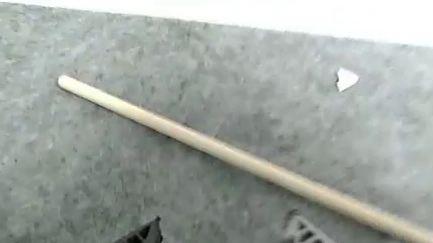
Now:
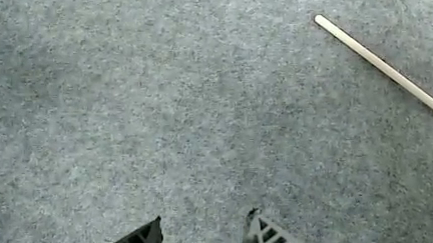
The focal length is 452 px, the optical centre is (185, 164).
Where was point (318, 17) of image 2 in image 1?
[63, 80]
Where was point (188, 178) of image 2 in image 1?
out of view
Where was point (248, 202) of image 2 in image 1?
out of view
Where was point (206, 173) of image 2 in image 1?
out of view
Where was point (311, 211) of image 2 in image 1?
out of view
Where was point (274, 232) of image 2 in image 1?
on the gripper
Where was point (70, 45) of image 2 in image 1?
out of view
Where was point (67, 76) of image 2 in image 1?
out of view
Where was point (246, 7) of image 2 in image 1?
out of view
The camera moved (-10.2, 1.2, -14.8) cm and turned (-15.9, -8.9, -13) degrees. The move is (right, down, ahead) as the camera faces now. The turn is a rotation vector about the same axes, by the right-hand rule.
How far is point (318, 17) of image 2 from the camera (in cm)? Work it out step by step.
Same point in image 1: (63, 80)
Lens distortion: small
Without the rotation = (63, 80) rotated by (15.9, 8.9, 13) degrees = (165, -76)
Parallax in x = 165 - 318 = -153 px
Pixels from centre = 165 - 185 = -20 px
Depth = (focal length * move right - pixels from centre * move ahead) / parallax = (452 * (-10.2) - (-20) * (-14.8)) / (-153) = (-4610.4 - 296) / (-153) = -4906.4 / (-153) = 32.1 cm
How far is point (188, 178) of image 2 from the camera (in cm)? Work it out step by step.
Same point in image 1: out of view, so can't triangulate
Depth by eye: about 29.1 cm
